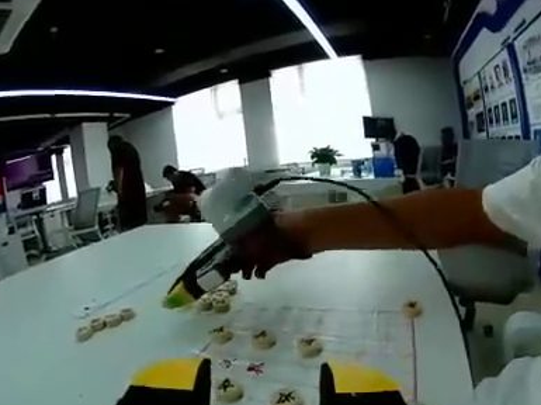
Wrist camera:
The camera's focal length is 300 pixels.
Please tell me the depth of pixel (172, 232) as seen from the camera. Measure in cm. It's roughly 106.9 centimeters from the lens.
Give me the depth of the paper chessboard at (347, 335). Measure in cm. That's 32.5 centimeters.
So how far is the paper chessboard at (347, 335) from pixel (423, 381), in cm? Looks like 12.1 centimeters.
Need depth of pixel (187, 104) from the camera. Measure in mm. Depth: 5612 millimeters.
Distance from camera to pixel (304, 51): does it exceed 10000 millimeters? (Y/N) N
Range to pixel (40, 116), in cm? 416.5 centimeters or so.
